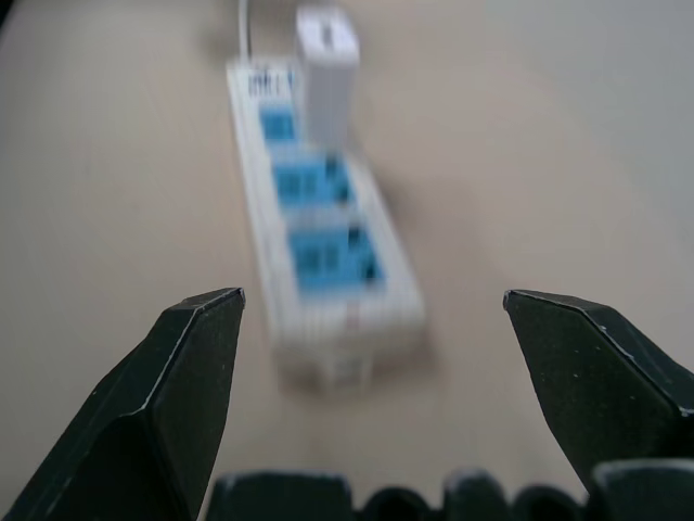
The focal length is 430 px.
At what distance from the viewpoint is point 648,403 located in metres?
0.061

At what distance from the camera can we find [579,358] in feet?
0.248

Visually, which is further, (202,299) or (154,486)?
(202,299)

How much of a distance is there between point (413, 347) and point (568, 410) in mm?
113

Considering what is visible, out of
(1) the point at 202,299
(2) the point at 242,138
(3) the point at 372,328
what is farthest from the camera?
(2) the point at 242,138

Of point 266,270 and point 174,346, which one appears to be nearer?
point 174,346

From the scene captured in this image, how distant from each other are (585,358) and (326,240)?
0.118 metres

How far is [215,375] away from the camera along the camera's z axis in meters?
0.082

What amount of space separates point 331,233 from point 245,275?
50 mm

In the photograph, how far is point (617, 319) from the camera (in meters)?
0.073

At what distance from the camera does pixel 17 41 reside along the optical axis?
0.286 m

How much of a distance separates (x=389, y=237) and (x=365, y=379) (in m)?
0.061

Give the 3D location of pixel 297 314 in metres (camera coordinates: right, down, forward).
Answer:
(-0.016, 0.020, 0.155)

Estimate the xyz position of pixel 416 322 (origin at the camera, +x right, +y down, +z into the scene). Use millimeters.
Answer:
(30, 26, 172)

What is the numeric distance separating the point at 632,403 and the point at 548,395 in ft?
0.078

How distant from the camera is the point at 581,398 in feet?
0.247

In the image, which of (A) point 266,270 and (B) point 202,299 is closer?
(B) point 202,299

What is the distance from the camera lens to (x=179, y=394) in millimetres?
65

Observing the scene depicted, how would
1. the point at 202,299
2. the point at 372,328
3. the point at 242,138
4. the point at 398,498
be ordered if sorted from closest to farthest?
the point at 398,498
the point at 202,299
the point at 372,328
the point at 242,138

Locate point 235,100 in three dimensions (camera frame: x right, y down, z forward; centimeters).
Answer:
(-5.6, -8.4, 22.8)

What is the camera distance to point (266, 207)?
18.5cm

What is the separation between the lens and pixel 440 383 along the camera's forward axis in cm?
18.0

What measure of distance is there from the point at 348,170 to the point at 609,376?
0.514ft
